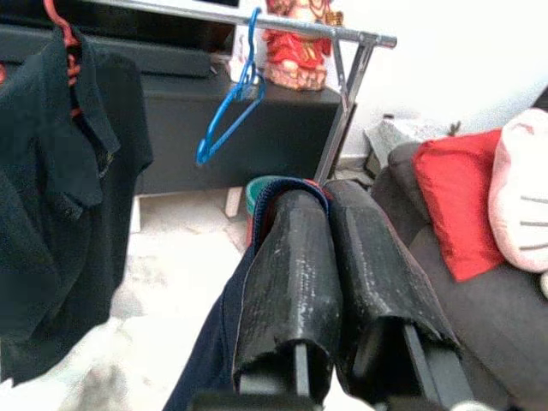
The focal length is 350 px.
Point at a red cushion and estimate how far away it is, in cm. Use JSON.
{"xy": [454, 166], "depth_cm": 80.6}
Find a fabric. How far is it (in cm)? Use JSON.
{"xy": [518, 192], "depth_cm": 69.7}
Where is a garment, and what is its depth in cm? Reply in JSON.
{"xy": [69, 171], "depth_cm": 46.6}
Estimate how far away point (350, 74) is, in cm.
69.1
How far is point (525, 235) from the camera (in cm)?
69.8
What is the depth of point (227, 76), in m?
1.149
